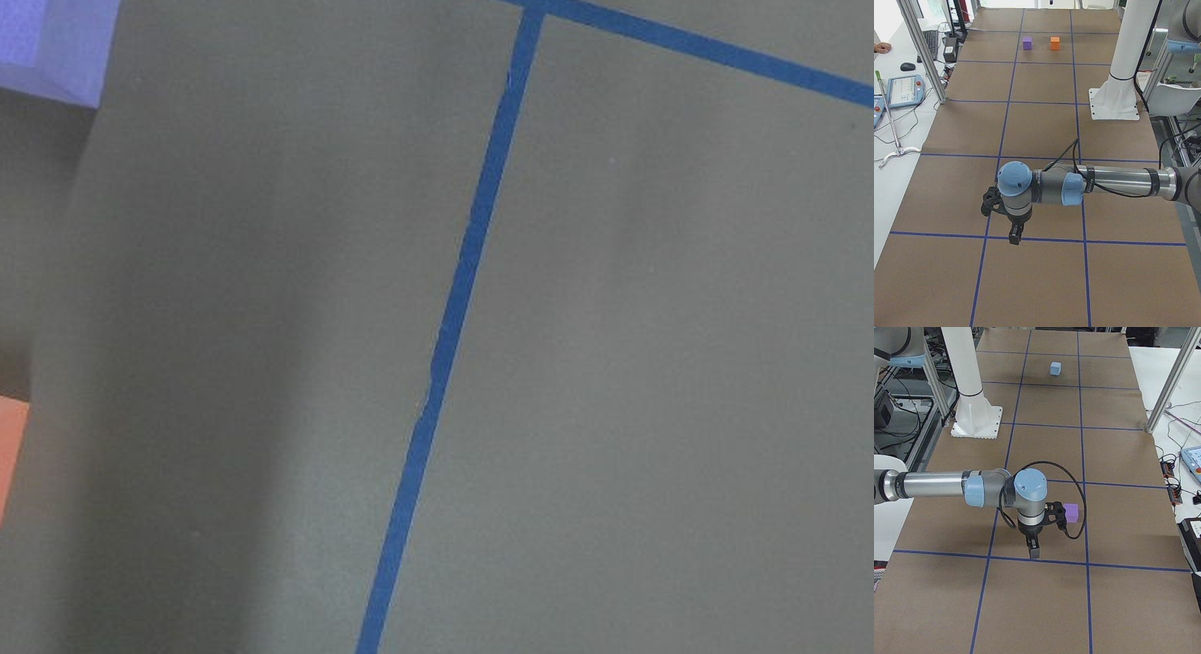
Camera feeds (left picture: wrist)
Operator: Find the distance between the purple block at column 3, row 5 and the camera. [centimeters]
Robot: around 27.8 cm
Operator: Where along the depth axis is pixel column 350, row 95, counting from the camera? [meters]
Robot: around 0.346 m
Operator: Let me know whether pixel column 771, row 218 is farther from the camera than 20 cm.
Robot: yes
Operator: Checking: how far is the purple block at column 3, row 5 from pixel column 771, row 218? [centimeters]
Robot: around 34.3 cm
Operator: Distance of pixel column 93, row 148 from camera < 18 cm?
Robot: no
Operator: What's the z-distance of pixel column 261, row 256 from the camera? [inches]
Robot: around 13.7 in
